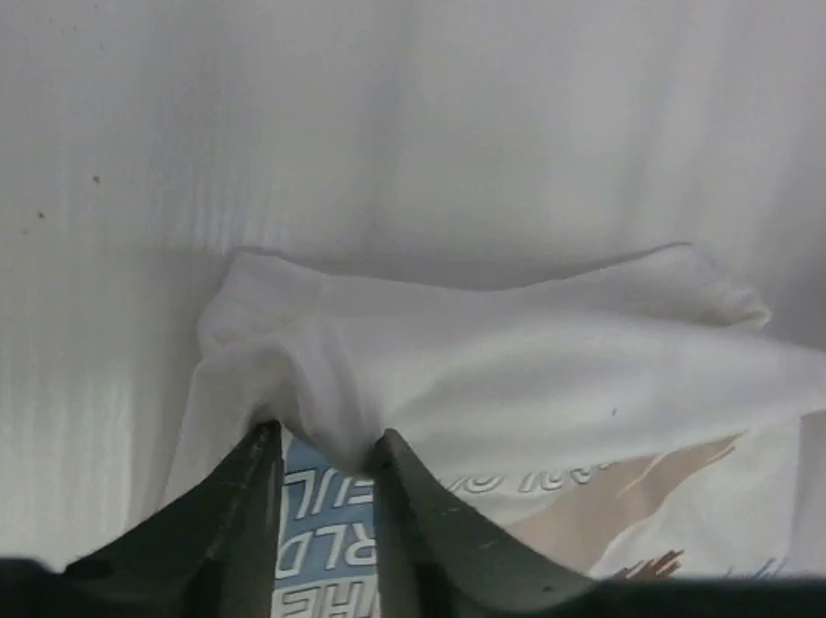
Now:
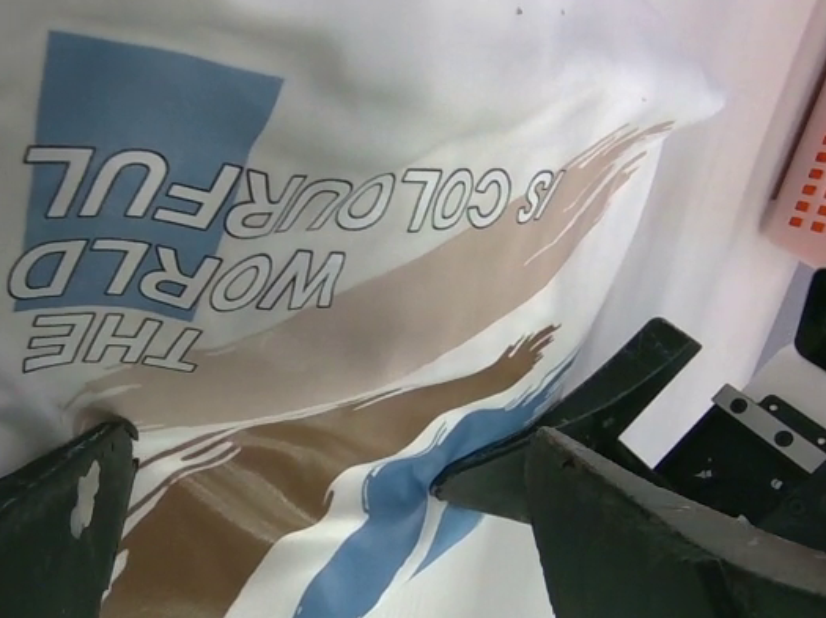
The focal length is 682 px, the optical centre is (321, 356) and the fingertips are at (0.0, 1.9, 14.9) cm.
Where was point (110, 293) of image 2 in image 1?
[328, 568]
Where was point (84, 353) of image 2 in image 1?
out of view
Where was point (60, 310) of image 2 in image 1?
[299, 587]
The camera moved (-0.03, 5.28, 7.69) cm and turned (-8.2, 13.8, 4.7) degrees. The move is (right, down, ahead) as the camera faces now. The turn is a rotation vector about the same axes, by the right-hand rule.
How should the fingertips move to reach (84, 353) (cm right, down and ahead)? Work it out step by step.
Match in image 1: out of view, so can't triangulate
Depth ~ 13.6 cm
Right of the camera = (x - centre x) * depth / focal length = (84 - 321) * 13.6 / 682 = -4.7 cm
Down from the camera = (y - centre y) * depth / focal length = (353 - 356) * 13.6 / 682 = -0.1 cm
From the fingertips = (right, down, depth) - fingertips = (-4.7, -0.1, 13.6) - (0.0, 1.9, 14.9) = (-4.7, -2.0, -1.3) cm
Between the fingers? no
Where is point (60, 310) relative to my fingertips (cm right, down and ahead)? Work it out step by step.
Match in image 1: (299, 587)
Lens distortion: small
Corrected for the turn = (299, 587) rotated by (8.2, -13.8, -4.7) degrees = (149, 496)
Parallax in y = 496 - 310 = 186 px
Pixels from centre = 496 - 356 = 140 px
Depth = (focal length * move down - pixels from centre * move ahead) / parallax = (682 * 5.28 - 140 * 7.69) / 186 = (3600.96 - 1076.6) / 186 = 2524.36 / 186 = 13.6 cm
Right of the camera = (x - centre x) * depth / focal length = (60 - 321) * 13.6 / 682 = -5.2 cm
Down from the camera = (y - centre y) * depth / focal length = (310 - 356) * 13.6 / 682 = -0.9 cm
From the fingertips = (right, down, depth) - fingertips = (-5.2, -0.9, 13.6) - (0.0, 1.9, 14.9) = (-5.2, -2.8, -1.3) cm
Between the fingers? no
